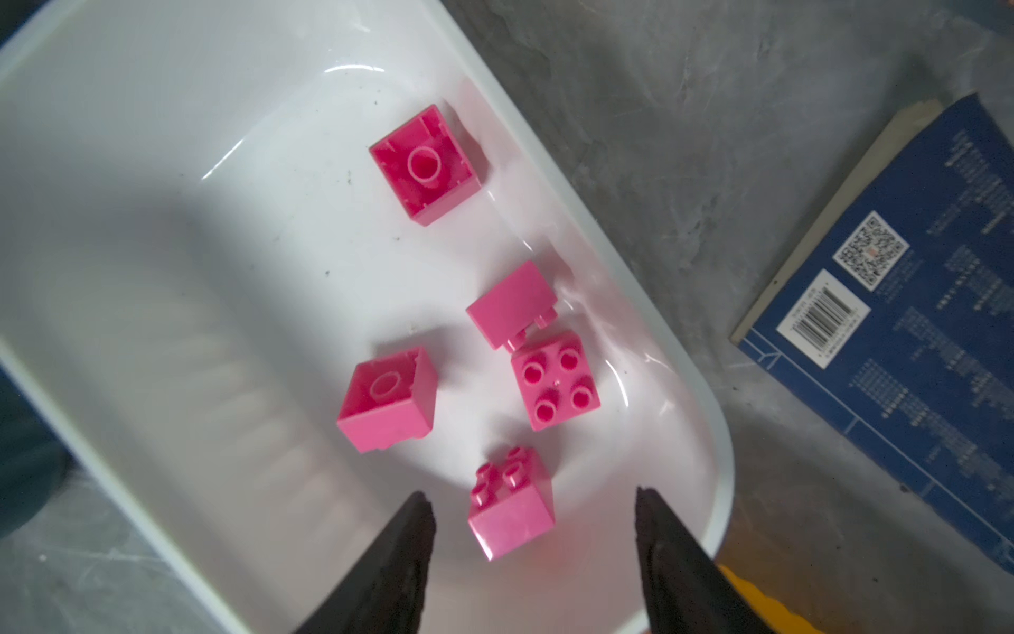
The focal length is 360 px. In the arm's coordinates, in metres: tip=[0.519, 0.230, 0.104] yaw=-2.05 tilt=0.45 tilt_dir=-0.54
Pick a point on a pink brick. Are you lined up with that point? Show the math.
Pink brick: at (511, 508)
Spot straight below the gripper: (526, 418)
Gap right in the picture: about -0.008 m
Gap up in the picture: about -0.029 m
Picture right, in the arm's axes = (cos(yaw), sin(yaw)) = (cos(-2.05), sin(-2.05)) = (-0.461, -0.887)
Picture up, in the arm's axes = (-sin(yaw), cos(yaw)) = (0.887, -0.461)
Move = gap right * picture right + gap up * picture up = -0.008 * (-0.461, -0.887) + (-0.029) * (0.887, -0.461) = (-0.022, 0.020) m
New position = tip + move = (0.519, 0.230) + (-0.022, 0.020) = (0.497, 0.250) m
Distance to move = sqrt((-0.022)^2 + 0.020^2) = 0.030 m
Lined up (within 0.02 m)? 0.030 >= 0.02, so no
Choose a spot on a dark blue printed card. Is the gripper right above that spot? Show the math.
Dark blue printed card: at (905, 341)
Spot straight below the gripper: (526, 418)
Gap right in the picture: about 0.180 m
Gap up in the picture: about 0.035 m
Picture right, in the arm's axes = (cos(yaw), sin(yaw)) = (cos(-2.05), sin(-2.05)) = (-0.461, -0.887)
Picture up, in the arm's axes = (-sin(yaw), cos(yaw)) = (0.887, -0.461)
Move = gap right * picture right + gap up * picture up = 0.180 * (-0.461, -0.887) + 0.035 * (0.887, -0.461) = (-0.052, -0.176) m
New position = tip + move = (0.519, 0.230) + (-0.052, -0.176) = (0.467, 0.054) m
Distance to move = sqrt((-0.052)^2 + (-0.176)^2) = 0.184 m
Lined up (within 0.02 m)? 0.184 >= 0.02, so no
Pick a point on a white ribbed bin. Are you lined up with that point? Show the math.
White ribbed bin: at (219, 274)
Spot straight below the gripper: (526, 418)
Gap right in the picture: about -0.140 m
Gap up in the picture: about 0.064 m
Picture right, in the arm's axes = (cos(yaw), sin(yaw)) = (cos(-2.05), sin(-2.05)) = (-0.461, -0.887)
Picture up, in the arm's axes = (-sin(yaw), cos(yaw)) = (0.887, -0.461)
Move = gap right * picture right + gap up * picture up = -0.140 * (-0.461, -0.887) + 0.064 * (0.887, -0.461) = (0.121, 0.095) m
New position = tip + move = (0.519, 0.230) + (0.121, 0.095) = (0.640, 0.325) m
Distance to move = sqrt(0.121^2 + 0.095^2) = 0.154 m
Lined up (within 0.02 m)? 0.154 >= 0.02, so no
